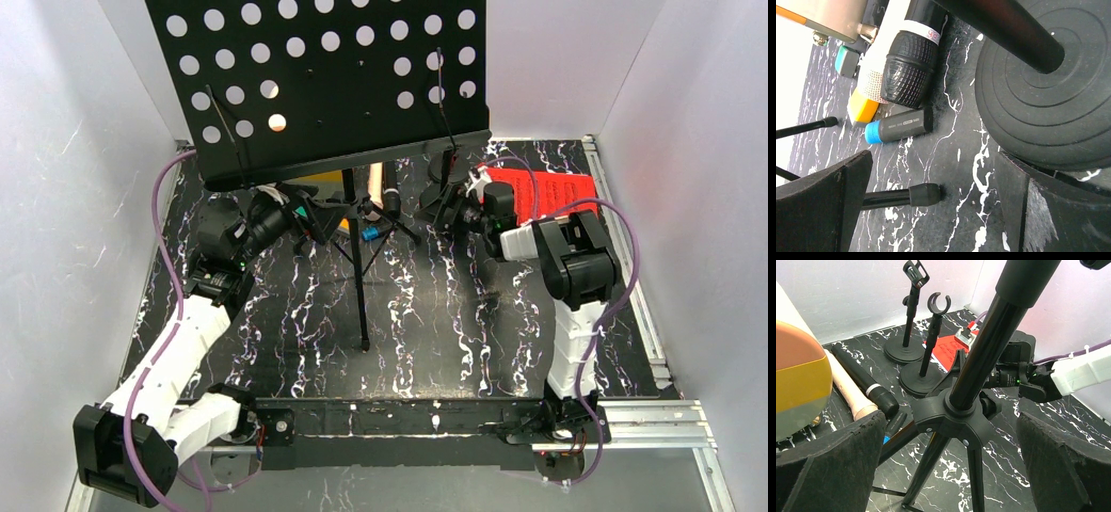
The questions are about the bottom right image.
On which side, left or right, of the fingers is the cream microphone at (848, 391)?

left

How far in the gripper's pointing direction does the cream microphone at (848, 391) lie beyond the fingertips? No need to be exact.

21 centimetres

